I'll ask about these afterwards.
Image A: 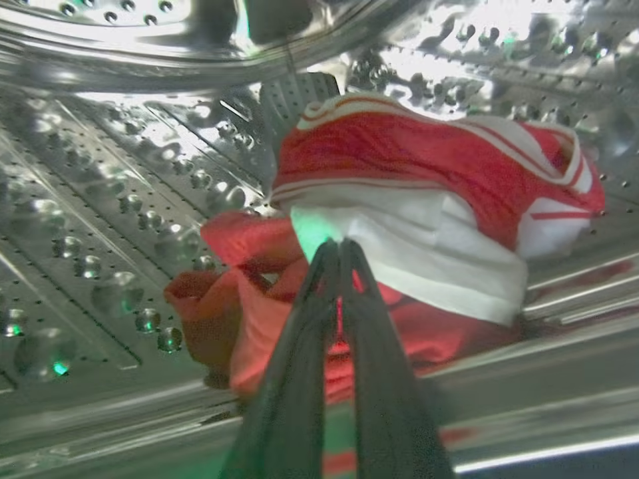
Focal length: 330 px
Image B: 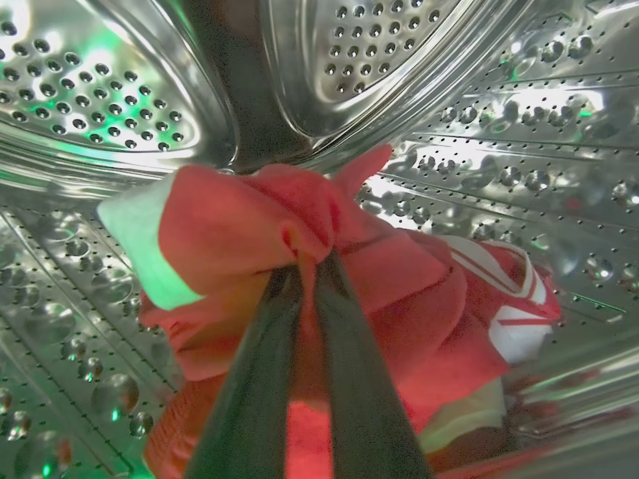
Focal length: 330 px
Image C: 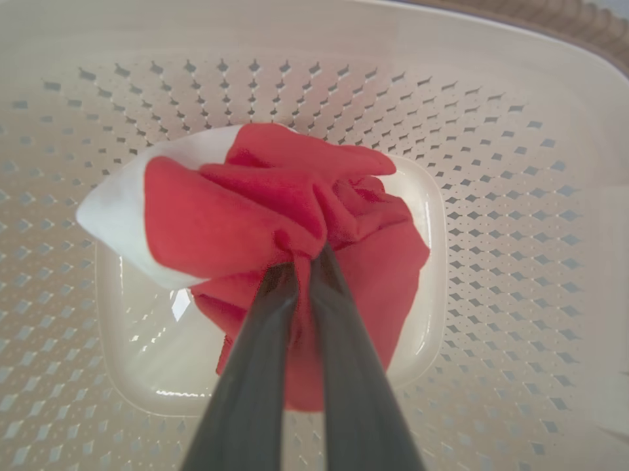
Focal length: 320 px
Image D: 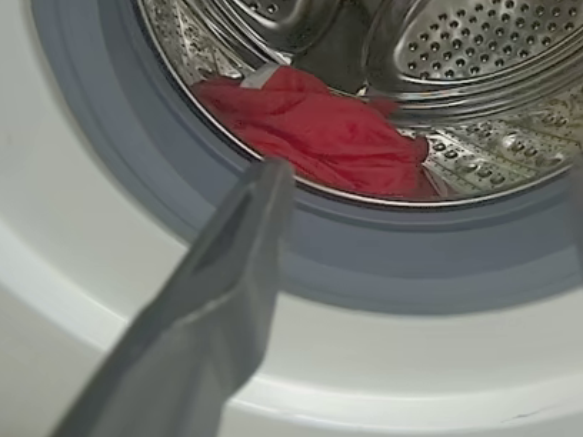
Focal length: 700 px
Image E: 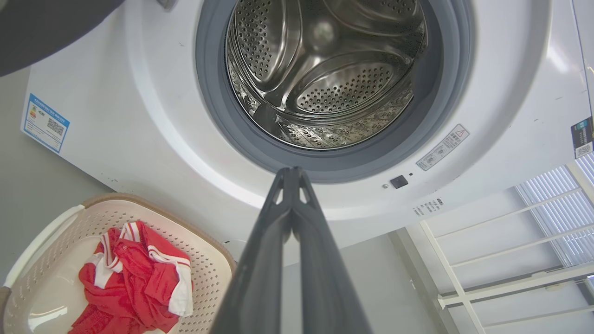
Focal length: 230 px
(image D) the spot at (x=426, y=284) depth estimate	39.5 cm.
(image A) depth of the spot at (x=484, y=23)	24.9 cm.
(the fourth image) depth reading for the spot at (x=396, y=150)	52.7 cm.
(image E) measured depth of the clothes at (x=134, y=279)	35.9 cm.
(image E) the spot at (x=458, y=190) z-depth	36.5 cm.
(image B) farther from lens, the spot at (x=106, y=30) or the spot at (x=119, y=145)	The spot at (x=119, y=145).
